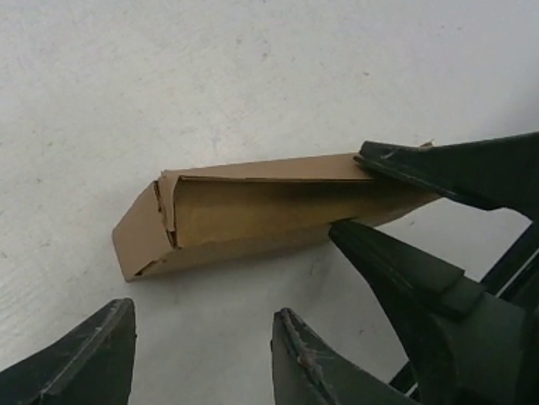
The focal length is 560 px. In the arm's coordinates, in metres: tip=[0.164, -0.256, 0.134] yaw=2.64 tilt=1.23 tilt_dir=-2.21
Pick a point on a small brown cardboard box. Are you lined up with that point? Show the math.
Small brown cardboard box: pixel (196, 218)
Going straight down, the gripper lands at: (120, 364)
Offset right in the picture: about 0.012 m
Offset up in the picture: about 0.045 m
Picture right, in the arm's axes = (cos(yaw), sin(yaw)) = (cos(2.64), sin(2.64)) = (-0.877, 0.481)
Picture up, in the arm's axes = (-sin(yaw), cos(yaw)) = (-0.481, -0.877)
Move = offset right * picture right + offset up * picture up = 0.012 * (-0.877, 0.481) + 0.045 * (-0.481, -0.877) = (-0.032, -0.034) m
Target = tip + move = (0.164, -0.256) + (-0.032, -0.034) = (0.132, -0.290) m
Distance to move = sqrt((-0.032)^2 + (-0.034)^2) = 0.047 m
Lined up (within 0.02 m)? 0.047 >= 0.02, so no
